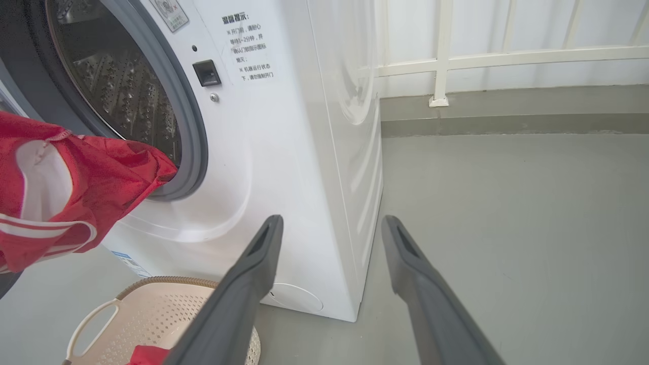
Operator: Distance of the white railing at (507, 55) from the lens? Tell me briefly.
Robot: The white railing at (507, 55) lies at roughly 75.6cm from the camera.
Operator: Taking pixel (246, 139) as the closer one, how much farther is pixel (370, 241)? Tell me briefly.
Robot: The extra depth of pixel (370, 241) over pixel (246, 139) is 27.6cm.
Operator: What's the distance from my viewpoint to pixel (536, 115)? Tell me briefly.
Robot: Looking through the camera, pixel (536, 115) is about 74.2cm away.
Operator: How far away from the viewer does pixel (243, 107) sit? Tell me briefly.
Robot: The distance from the camera to pixel (243, 107) is 20.8cm.
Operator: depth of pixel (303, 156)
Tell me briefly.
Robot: The z-distance from the camera to pixel (303, 156) is 22.0cm.
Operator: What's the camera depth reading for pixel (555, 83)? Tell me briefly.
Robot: In this image, the depth of pixel (555, 83) is roughly 83.9cm.
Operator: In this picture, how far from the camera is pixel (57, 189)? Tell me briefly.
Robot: The z-distance from the camera to pixel (57, 189) is 23.6cm.
